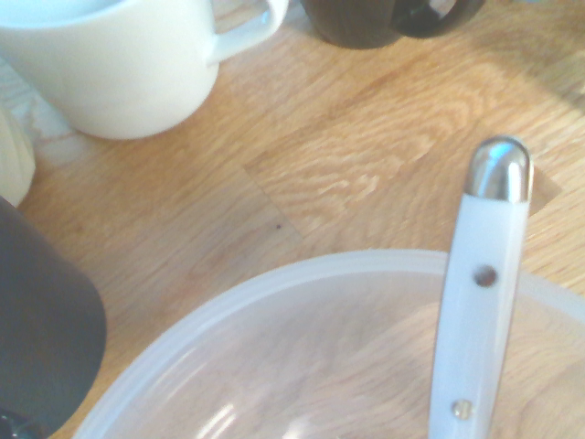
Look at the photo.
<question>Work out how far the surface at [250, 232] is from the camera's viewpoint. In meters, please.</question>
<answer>0.231 meters</answer>
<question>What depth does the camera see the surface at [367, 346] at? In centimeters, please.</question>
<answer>20.2 centimeters</answer>
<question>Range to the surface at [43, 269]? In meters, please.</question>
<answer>0.178 meters</answer>
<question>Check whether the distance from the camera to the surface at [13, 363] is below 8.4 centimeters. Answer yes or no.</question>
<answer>no</answer>
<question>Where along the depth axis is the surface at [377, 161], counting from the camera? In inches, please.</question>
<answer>9.6 inches</answer>
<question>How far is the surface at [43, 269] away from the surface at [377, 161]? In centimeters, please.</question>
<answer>14.0 centimeters</answer>
